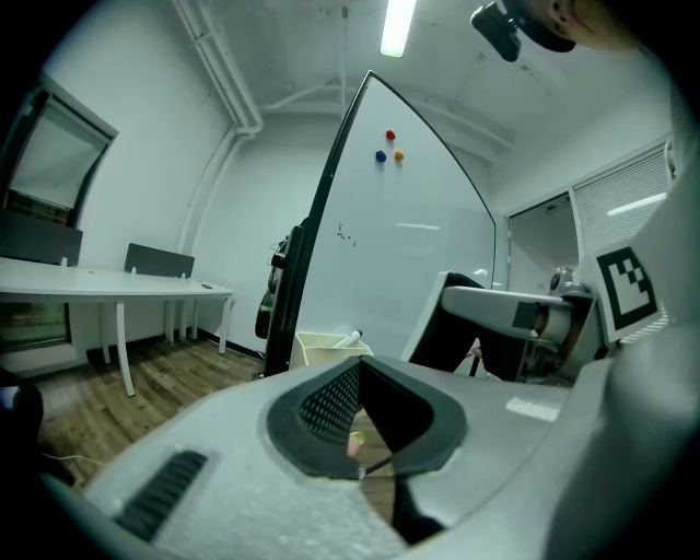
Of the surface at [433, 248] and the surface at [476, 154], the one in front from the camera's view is the surface at [433, 248].
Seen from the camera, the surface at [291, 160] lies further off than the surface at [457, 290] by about 157.4 cm.
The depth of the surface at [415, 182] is 40.0 cm.
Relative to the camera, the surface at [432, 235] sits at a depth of 45.2 cm.
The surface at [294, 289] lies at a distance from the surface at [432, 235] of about 40.8 cm.
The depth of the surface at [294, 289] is 25.1 cm.
